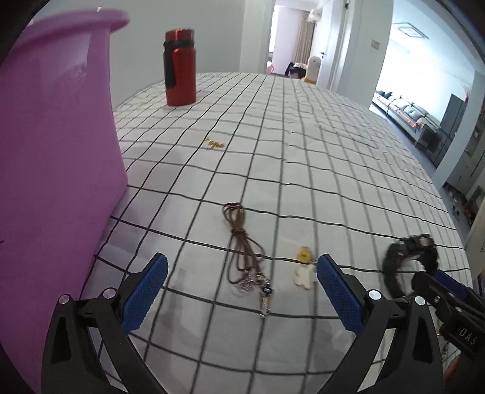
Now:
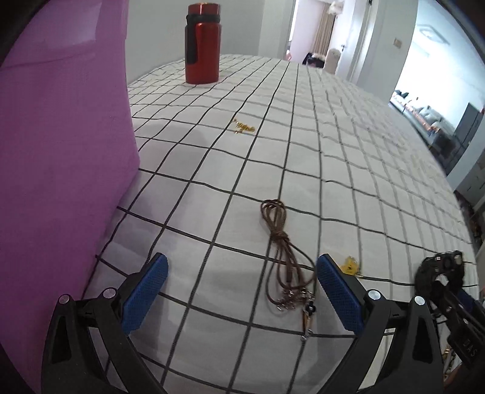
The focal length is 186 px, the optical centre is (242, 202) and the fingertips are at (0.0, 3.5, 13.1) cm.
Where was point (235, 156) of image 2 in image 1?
[206, 170]
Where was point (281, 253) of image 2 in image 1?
[240, 246]
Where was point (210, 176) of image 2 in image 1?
[184, 188]
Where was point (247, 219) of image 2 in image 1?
[213, 220]
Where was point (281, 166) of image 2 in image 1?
[244, 175]
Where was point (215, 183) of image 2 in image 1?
[188, 194]
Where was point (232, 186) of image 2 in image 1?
[202, 194]
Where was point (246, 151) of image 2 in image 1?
[216, 165]
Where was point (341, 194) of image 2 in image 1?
[299, 194]
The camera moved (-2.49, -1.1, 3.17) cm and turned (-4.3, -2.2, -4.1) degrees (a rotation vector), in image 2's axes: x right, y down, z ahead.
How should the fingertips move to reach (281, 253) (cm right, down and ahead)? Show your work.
Same point in image 1: (240, 246)
Lens distortion: small
Without the rotation = (240, 246) rotated by (4.3, 2.2, 4.1) degrees = (245, 232)
Shift in x = 245 - 281 = -36 px
Pixels from centre = 245 - 242 = 3 px
Depth = (focal length * move right - pixels from centre * move ahead) / shift = (186 * (-2.49) - 3 * 3.17) / (-36) = (-463.14 - 9.51) / (-36) = -472.65 / (-36) = 13.1 cm
Right of the camera = (x - centre x) * depth / focal length = (281 - 242) * 13.1 / 186 = 2.7 cm
Down from the camera = (y - centre y) * depth / focal length = (253 - 202) * 13.1 / 186 = 3.6 cm
From the fingertips = (right, down, depth) - fingertips = (2.7, 3.6, 13.1) - (0.0, 3.5, 13.1) = (2.7, 0.1, 0.0) cm
Between the fingers? maybe
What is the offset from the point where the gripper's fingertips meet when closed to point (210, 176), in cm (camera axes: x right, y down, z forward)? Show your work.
Same point in image 1: (184, 188)
Lens distortion: too large to triangulate
Depth ~ 16.3 cm
Right of the camera ~ -2.9 cm
Down from the camera ~ -2.4 cm
From the fingertips = (right, down, depth) - fingertips = (-2.9, -2.4, 16.3) - (0.0, 3.5, 13.1) = (-2.9, -5.9, 3.2) cm
Between the fingers? no
